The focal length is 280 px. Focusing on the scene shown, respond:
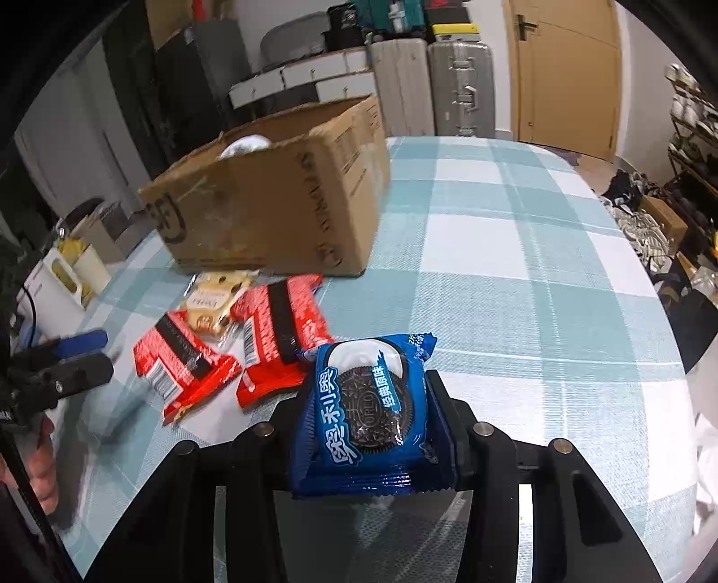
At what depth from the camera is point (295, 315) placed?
0.466 feet

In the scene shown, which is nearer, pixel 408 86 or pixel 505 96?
pixel 408 86

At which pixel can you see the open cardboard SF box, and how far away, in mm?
[278, 202], 147 mm

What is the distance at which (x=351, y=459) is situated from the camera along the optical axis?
8.4 cm

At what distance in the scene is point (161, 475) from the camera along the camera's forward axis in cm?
4.9

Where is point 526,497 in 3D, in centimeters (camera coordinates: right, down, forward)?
(6.8, 8.2, 8.6)

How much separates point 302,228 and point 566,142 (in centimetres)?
232.8

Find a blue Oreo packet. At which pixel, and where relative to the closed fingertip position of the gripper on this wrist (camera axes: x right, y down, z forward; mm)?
(366, 403), offset (-3, -4, -35)

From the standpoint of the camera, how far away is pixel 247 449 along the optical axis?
0.065 meters

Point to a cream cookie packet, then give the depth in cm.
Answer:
(210, 300), 17.9 cm

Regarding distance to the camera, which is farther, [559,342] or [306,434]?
[559,342]

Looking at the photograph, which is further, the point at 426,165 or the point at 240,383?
the point at 426,165

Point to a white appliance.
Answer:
[54,287]

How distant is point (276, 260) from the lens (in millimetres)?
188

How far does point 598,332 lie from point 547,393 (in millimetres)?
60

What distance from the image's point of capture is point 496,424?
4.43 inches

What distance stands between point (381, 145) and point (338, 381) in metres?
0.221

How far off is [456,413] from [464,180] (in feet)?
0.868

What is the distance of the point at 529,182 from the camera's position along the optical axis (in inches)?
9.86

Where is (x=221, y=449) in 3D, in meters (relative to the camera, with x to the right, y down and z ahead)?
(-0.047, 0.044, 0.070)

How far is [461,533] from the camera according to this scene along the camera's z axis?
0.272ft
